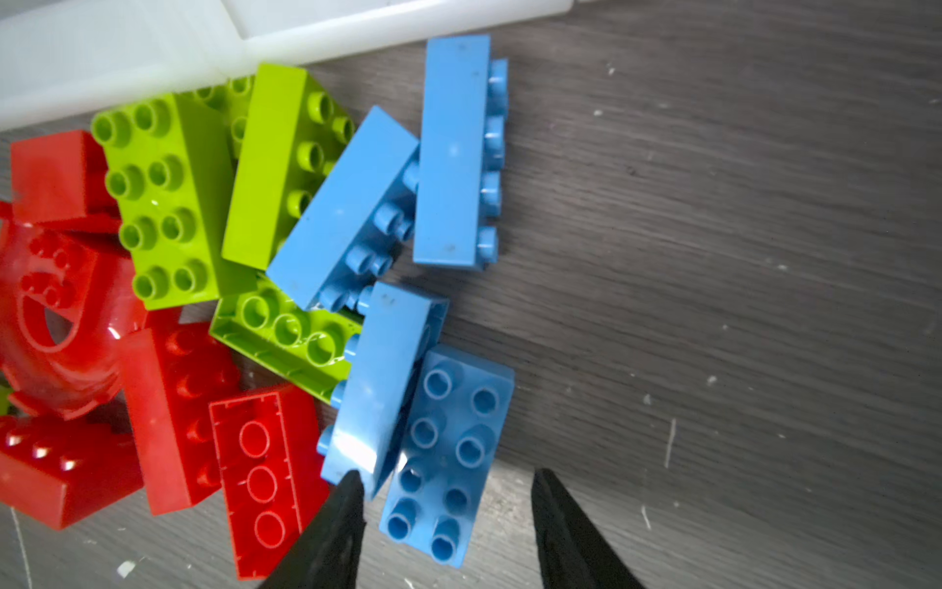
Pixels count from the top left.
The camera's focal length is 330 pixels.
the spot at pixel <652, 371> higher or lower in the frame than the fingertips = higher
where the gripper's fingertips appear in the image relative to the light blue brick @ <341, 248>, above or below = below
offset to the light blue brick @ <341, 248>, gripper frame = left: 3.4 cm, then up: 5.2 cm, then forward: 4.1 cm
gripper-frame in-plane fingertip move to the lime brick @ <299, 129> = left: 4.9 cm, then up: 8.4 cm
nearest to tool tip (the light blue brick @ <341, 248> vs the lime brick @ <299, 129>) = light blue brick
